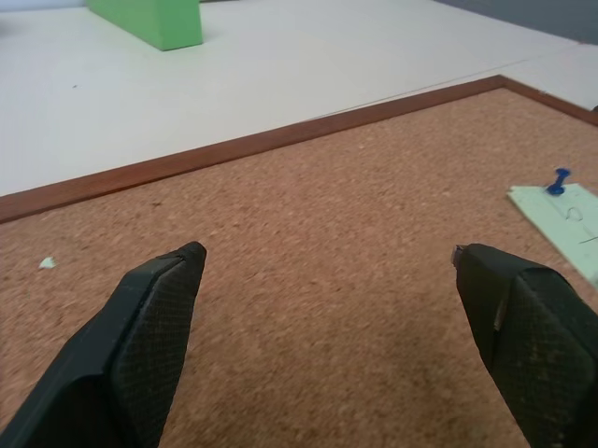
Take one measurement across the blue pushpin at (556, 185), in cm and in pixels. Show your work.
Real size ≈ 1.5 cm
Edges: (552, 195), (565, 169)
Size in the image = √((565 − 552)² + (195 − 169)²) = 29 px
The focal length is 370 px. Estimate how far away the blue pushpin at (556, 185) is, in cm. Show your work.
Distance from the camera = focal length × real size ÷ size in the image = 370 × 1.5 ÷ 29 = 19.1 cm
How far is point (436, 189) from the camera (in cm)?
19.1
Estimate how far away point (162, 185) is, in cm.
18.3
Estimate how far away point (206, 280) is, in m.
0.139
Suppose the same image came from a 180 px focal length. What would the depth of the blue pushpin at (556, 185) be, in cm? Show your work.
Distance from the camera = focal length × real size ÷ size in the image = 180 × 1.5 ÷ 29 = 9.3 cm
